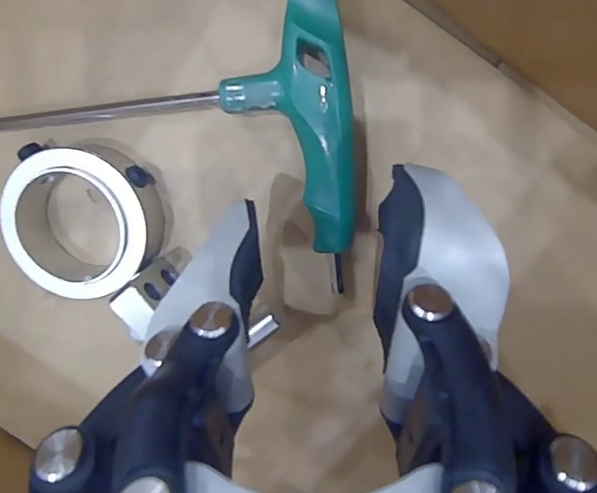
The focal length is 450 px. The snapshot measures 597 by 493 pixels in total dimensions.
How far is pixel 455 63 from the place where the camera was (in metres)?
0.123

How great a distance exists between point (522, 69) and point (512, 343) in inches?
3.50

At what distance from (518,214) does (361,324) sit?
6.3cm

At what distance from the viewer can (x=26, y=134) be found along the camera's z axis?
0.149 meters

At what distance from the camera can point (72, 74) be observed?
0.141 meters

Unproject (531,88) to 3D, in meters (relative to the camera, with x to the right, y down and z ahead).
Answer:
(0.069, -0.047, 0.122)

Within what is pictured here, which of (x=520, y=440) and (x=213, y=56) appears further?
(x=213, y=56)

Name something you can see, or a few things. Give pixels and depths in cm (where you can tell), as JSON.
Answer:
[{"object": "key", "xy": [319, 105], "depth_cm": 11.9}, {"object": "bright metal ring", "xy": [71, 221]}]

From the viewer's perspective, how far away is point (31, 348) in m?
0.174

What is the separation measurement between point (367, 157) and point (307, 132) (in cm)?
2.4

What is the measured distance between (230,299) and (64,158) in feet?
0.254

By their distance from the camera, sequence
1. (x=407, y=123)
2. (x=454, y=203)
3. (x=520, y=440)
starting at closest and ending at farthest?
(x=520, y=440) → (x=454, y=203) → (x=407, y=123)

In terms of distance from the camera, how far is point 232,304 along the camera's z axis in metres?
0.097

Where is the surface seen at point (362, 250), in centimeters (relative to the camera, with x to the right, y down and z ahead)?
(2.0, 0.1, 14.5)

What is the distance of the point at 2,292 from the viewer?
169 millimetres

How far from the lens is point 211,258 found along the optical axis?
105 millimetres

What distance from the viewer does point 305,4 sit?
11.3 centimetres

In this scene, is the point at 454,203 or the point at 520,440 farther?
the point at 454,203
